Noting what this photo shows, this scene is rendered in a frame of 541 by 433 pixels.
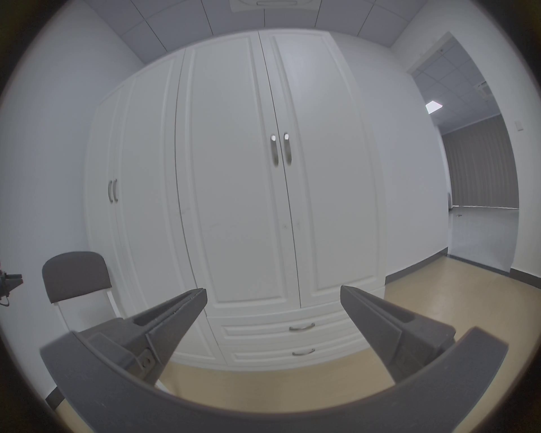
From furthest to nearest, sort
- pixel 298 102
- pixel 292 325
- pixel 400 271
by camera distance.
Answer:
pixel 400 271
pixel 292 325
pixel 298 102

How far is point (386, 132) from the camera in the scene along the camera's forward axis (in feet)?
3.197

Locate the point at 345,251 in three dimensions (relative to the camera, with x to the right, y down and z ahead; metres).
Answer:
(0.283, 0.131, 0.507)

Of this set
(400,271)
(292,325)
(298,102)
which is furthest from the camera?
(400,271)

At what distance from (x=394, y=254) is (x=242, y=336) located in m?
1.373

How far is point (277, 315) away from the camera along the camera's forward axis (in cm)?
52.1

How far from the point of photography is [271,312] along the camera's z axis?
0.521 meters

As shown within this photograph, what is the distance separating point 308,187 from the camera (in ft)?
1.606

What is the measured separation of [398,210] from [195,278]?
1.537 m

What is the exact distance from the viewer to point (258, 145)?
477 mm

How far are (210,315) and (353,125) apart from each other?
97.3cm

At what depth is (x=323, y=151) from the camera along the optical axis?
18.86 inches

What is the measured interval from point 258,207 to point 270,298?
1.137 ft

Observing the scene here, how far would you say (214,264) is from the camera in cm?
50.9

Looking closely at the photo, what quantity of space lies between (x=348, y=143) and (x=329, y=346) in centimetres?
91.0

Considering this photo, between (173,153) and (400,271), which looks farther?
(400,271)

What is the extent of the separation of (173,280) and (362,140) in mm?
952

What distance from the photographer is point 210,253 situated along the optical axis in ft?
1.659

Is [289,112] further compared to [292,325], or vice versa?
[292,325]

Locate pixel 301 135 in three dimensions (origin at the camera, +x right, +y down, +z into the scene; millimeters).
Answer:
(111, -289, 474)

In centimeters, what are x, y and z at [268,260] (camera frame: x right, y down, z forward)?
(-0.7, 15.3, 50.8)

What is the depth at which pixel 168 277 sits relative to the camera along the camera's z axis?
0.512 m

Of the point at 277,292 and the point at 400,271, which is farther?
the point at 400,271
